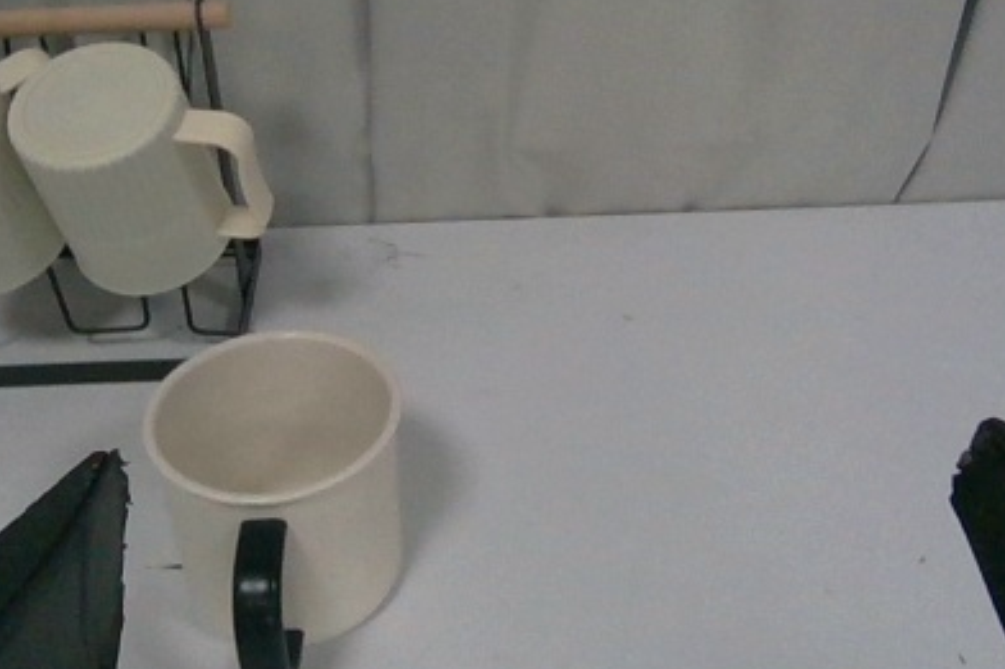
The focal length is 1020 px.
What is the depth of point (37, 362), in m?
0.537
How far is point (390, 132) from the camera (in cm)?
60.5
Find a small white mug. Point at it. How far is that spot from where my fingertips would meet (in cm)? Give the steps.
Where the fingertips would meet: at (499, 456), depth ~ 10.0 cm
Small white mug: at (273, 426), depth ~ 43.9 cm
Forward = object depth - fingertip depth = 43.9 - 10.0 = 33.9 cm
Right of the fingertips ~ -7.1 cm
Down from the fingertips ~ 6.3 cm
Straight-line distance = sqrt(forward**2 + right**2 + down**2) = sqrt(33.9**2 + (-7.1)**2 + 6.3**2) = 35.2 cm
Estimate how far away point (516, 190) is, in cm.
64.3
